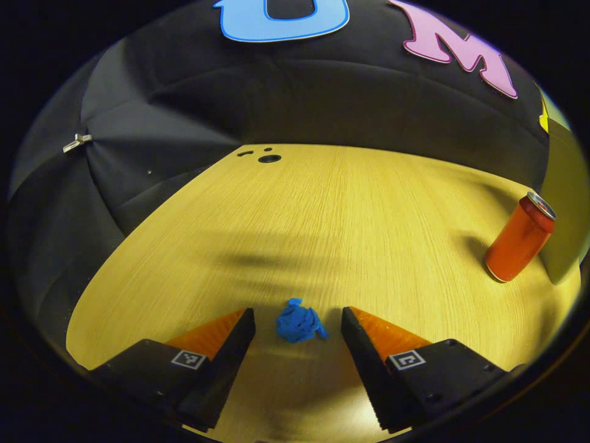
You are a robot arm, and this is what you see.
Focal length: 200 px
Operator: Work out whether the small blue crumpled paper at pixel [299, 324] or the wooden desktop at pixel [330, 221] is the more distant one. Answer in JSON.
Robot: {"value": "wooden desktop"}
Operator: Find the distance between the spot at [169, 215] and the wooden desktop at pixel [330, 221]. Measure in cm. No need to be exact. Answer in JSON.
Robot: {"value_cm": 25}
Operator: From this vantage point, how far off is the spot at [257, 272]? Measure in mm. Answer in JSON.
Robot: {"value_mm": 180}
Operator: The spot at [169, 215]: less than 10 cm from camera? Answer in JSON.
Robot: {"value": false}
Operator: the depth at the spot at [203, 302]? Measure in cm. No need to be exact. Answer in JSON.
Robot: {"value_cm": 15}
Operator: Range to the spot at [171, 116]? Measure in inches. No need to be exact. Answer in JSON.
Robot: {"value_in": 16}
